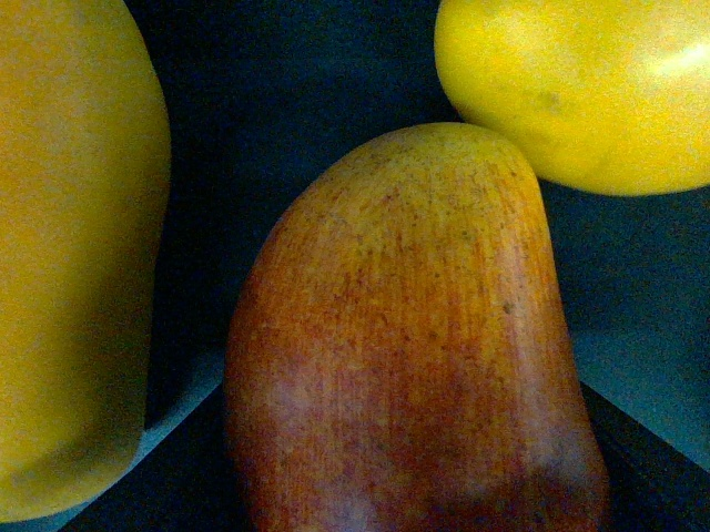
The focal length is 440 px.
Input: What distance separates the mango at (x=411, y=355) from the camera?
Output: About 6.1 centimeters from the camera.
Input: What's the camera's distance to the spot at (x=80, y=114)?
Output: Maybe 6.7 centimeters.
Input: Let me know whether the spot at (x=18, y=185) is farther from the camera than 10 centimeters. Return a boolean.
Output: false
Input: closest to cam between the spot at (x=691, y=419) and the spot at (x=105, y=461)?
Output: Should be the spot at (x=105, y=461).
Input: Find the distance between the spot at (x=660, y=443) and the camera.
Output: Maybe 7.1 centimeters.
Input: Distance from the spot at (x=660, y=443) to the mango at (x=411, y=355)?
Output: Around 4.6 centimeters, point to point.
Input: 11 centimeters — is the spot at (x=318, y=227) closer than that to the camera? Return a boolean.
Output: true
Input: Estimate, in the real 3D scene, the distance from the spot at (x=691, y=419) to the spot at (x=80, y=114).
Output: I'd say 14.7 centimeters.
